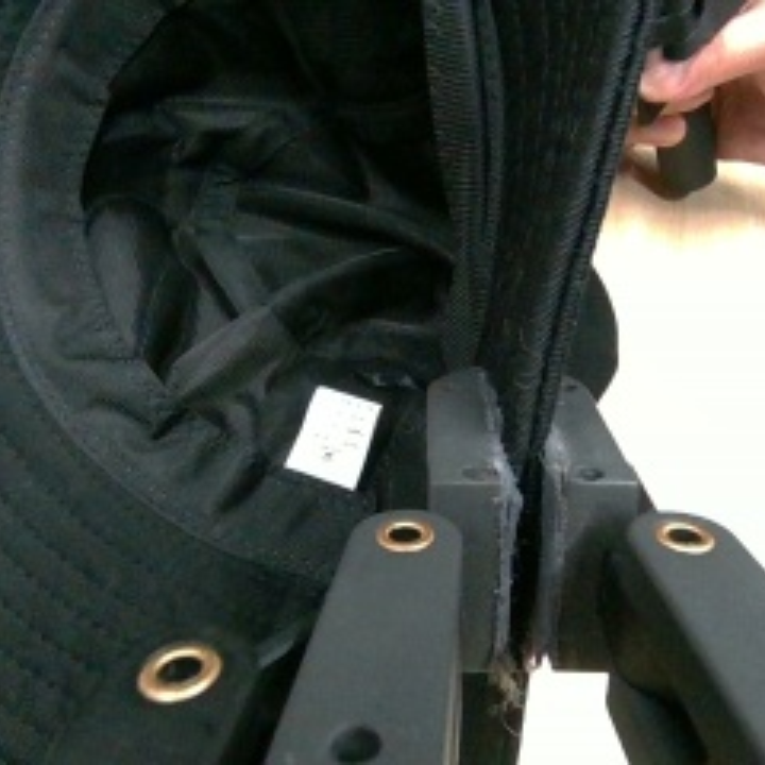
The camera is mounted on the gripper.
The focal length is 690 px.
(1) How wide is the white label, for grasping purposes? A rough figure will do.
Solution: That'd be about 0.02 metres.
